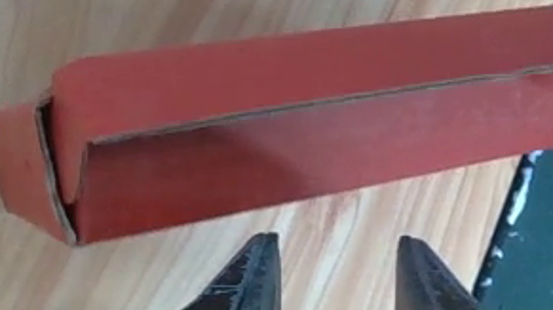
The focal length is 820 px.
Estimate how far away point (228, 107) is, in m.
0.134
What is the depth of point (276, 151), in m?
0.151
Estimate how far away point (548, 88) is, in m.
0.186
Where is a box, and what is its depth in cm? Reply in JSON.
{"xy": [322, 122], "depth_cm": 15.5}
